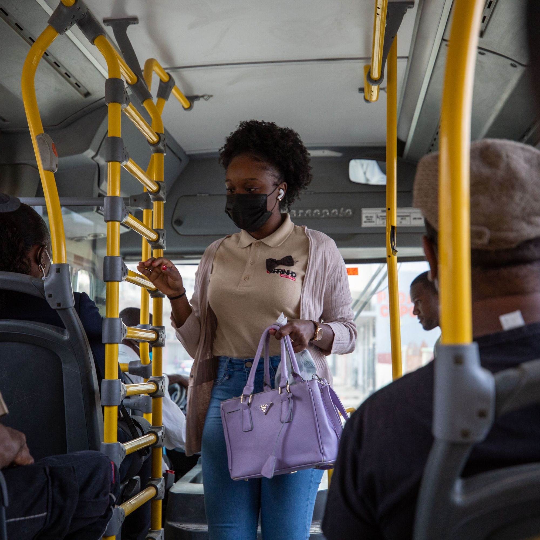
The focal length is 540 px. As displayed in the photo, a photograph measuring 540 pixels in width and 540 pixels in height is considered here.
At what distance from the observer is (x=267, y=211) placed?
2.05 meters

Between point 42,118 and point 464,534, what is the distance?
10.7ft

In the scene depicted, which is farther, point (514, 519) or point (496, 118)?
point (496, 118)

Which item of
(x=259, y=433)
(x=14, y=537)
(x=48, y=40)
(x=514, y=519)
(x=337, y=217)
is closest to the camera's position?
(x=514, y=519)

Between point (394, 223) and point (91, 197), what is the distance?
1.41 m

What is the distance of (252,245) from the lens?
2.02 m

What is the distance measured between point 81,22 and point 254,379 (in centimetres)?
149

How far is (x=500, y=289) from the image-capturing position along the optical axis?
0.85m

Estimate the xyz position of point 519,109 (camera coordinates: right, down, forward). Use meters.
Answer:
(1.41, -0.91, 3.04)

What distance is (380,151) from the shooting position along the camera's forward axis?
414 cm

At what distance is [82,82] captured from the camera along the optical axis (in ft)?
9.98

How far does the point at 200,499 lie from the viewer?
291cm

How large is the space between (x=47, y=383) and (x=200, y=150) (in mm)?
2723

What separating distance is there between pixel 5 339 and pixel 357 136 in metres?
2.97

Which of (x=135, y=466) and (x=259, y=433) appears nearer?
(x=259, y=433)

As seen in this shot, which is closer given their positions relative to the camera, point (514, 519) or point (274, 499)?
point (514, 519)

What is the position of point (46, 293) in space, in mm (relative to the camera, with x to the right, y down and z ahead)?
(-707, 75, 1708)

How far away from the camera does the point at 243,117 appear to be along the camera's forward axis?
144 inches

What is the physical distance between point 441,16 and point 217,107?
1550 millimetres

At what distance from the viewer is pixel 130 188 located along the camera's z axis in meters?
4.00

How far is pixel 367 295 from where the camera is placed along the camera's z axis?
4.52 metres

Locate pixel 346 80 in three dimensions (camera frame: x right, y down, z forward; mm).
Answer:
(453, -1125, 3197)

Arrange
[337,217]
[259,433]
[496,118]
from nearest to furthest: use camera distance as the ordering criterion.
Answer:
[259,433] < [496,118] < [337,217]
